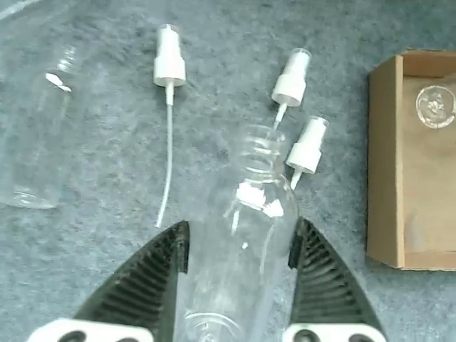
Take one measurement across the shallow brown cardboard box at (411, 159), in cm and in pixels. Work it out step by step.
Actual size ≈ 15.3 cm
Endpoints: (411, 50), (411, 268)
Apparent size = 268 - 50 = 218 px
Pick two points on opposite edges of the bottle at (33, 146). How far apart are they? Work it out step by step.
Actual size ≈ 10.0 cm
Endpoints: (27, 206), (42, 70)
Apparent size = √((42 - 27)² + (206 - 70)²) = 137 px
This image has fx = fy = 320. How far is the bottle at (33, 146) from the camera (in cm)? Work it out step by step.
Depth = focal length · actual size / apparent size = 320 · 10.0 / 137 = 23.4 cm
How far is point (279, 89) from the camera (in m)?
0.238
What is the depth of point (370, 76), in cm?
26.0
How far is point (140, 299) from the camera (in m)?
0.085
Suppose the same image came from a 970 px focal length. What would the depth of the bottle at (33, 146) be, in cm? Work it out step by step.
Depth = focal length · actual size / apparent size = 970 · 10.0 / 137 = 70.8 cm
